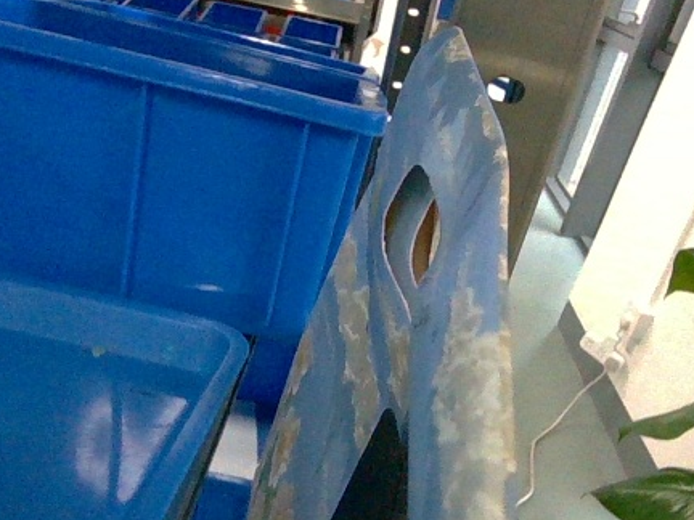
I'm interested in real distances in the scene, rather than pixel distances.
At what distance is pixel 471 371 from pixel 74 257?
0.404 metres

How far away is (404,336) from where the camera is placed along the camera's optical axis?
100 mm

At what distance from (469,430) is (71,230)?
404 mm

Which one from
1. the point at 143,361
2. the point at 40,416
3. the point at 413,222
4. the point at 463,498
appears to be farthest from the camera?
the point at 143,361

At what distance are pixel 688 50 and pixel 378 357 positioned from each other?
1.770 metres

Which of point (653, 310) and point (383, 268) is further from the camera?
point (653, 310)

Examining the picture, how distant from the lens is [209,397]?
35.2 centimetres

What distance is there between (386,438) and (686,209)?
63.70 inches

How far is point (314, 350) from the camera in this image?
0.520 ft

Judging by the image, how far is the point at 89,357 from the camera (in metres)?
0.406

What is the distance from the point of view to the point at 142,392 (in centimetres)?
38.4

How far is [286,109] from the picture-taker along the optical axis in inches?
15.16

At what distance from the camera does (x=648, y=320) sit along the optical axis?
160.1 cm

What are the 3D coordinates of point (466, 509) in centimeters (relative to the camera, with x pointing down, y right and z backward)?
(2.5, 1.2, -6.4)

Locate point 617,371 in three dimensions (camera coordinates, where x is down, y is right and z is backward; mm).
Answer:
(304, 733, -1727)

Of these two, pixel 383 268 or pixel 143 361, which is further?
pixel 143 361

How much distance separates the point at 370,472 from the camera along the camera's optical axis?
0.080 meters

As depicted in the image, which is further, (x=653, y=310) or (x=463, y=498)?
(x=653, y=310)

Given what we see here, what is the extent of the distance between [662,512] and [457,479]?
1.040m

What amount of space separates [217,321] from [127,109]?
0.472 ft

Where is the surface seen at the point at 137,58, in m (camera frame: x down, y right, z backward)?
(-0.117, -0.122, -0.379)

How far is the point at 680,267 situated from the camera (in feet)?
2.906

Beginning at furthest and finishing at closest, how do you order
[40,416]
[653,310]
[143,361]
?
[653,310] → [143,361] → [40,416]
